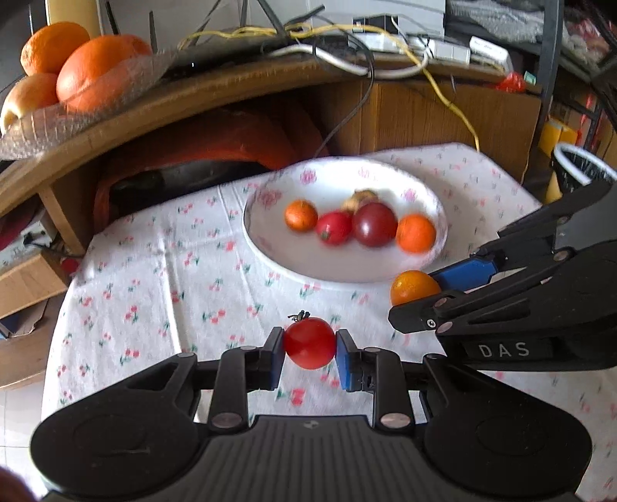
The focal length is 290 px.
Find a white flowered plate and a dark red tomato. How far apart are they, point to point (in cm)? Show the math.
White flowered plate: pixel (326, 182), depth: about 30.8 cm
Dark red tomato: pixel (376, 224), depth: about 22.5 cm
Gap across the image: about 6.9 cm
Depth gap = 30.8 - 22.5 = 8.3 cm
Total distance = sqrt(gap across the image^2 + depth gap^2) = sqrt(6.9^2 + 8.3^2) = 10.8 cm
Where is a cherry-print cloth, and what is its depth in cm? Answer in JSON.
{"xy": [172, 279], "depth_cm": 23.9}
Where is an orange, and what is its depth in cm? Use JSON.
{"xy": [414, 285], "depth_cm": 16.1}
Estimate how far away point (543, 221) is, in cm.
12.0
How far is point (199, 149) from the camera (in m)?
0.313
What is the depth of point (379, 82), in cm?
29.4
